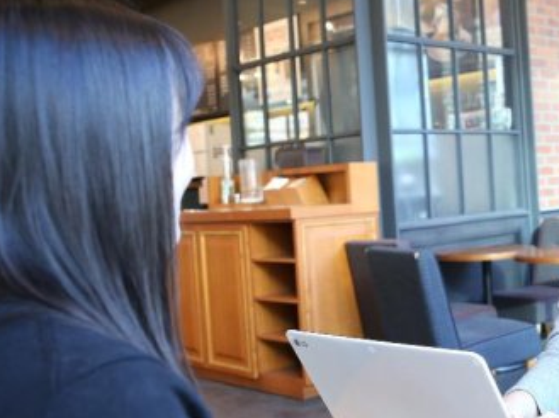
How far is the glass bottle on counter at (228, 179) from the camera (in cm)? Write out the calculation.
Opposite edges: (226, 145), (228, 205)
Actual size ≈ 38.6 cm
Size in the image = √((228 − 226)² + (205 − 145)²) = 60 px
Focal length ≈ 780 px
Depth = focal length × actual size / size in the image = 780 × 38.6 / 60 = 501.8 cm
